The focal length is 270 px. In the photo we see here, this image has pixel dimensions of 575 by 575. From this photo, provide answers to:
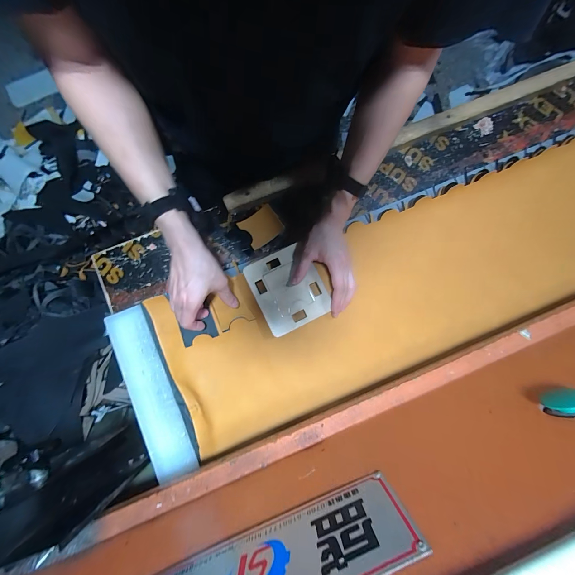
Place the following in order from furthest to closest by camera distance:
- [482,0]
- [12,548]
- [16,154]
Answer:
[16,154]
[12,548]
[482,0]

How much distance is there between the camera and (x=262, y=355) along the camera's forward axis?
50.9 centimetres

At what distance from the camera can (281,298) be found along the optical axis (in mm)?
497

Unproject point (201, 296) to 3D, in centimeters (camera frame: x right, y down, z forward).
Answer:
(-13.8, 1.5, 42.9)

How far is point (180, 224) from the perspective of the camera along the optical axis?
404 millimetres

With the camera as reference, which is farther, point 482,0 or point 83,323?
point 83,323

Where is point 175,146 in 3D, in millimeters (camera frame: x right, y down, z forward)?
(-191, -242, 456)

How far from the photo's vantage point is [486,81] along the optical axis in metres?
1.656

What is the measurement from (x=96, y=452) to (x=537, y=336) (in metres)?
0.863

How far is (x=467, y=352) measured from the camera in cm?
43.9

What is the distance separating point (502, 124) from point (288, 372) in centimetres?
73.1

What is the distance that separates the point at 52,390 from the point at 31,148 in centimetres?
137.7

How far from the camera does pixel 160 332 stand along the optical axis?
502mm

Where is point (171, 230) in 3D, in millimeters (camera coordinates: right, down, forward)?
(-174, -85, 400)

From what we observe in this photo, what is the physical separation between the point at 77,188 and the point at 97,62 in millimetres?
1271

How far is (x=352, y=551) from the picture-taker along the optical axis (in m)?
0.212

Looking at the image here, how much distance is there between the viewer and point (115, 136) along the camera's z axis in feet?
1.145

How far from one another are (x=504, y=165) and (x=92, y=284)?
1.387 meters

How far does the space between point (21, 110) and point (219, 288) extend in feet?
7.166

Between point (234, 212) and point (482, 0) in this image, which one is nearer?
point (482, 0)

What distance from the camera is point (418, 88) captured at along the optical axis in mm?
366

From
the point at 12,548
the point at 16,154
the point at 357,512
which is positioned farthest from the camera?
the point at 16,154

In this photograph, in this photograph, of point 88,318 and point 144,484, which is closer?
point 144,484
